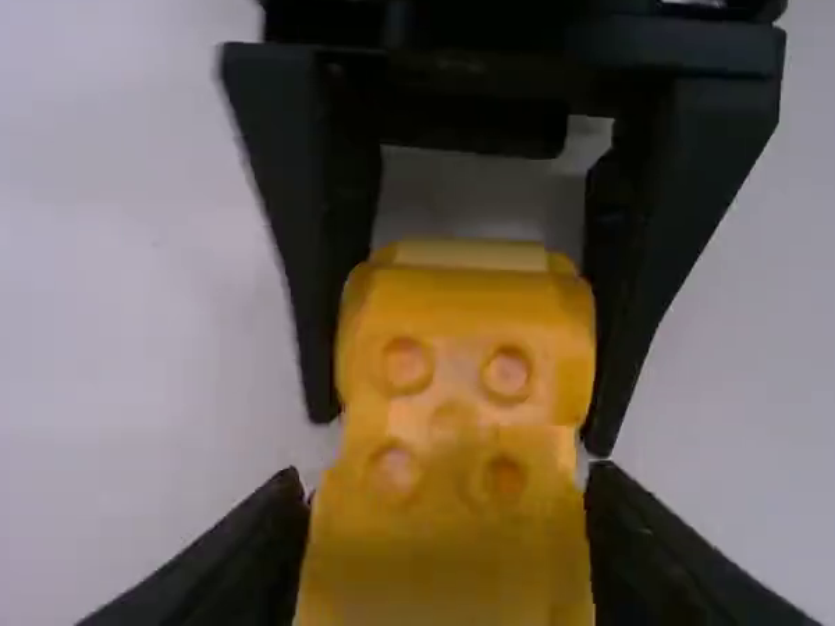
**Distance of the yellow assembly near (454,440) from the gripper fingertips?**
around 1.0 cm

